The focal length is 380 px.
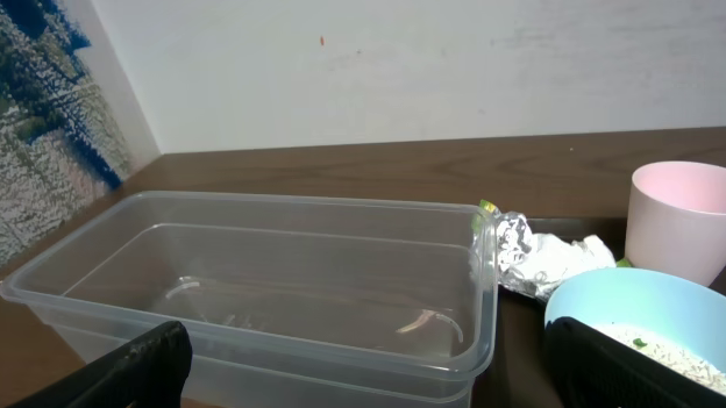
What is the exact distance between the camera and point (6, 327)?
35.9 cm

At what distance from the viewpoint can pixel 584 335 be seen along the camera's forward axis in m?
0.079

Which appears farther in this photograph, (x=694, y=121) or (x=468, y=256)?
(x=694, y=121)

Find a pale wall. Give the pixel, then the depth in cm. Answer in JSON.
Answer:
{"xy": [400, 66], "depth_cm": 56.3}

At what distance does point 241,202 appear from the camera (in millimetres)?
315

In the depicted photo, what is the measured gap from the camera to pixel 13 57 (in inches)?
19.16

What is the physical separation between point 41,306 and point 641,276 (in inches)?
15.16

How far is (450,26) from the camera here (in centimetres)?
52.2

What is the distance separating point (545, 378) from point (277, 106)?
54.9 centimetres

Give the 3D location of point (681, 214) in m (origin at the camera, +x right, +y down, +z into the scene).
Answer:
(0.207, 0.007, 0.240)

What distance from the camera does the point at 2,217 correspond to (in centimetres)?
47.8

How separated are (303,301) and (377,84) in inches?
14.68

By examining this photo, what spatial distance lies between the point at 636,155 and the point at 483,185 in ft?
0.690

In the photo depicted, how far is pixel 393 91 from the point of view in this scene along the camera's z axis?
584 mm

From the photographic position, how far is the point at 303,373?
7.73 inches

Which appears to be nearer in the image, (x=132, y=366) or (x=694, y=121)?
(x=132, y=366)

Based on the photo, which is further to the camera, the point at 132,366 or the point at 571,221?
the point at 571,221

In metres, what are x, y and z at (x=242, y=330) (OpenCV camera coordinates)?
(-0.062, 0.066, 0.195)
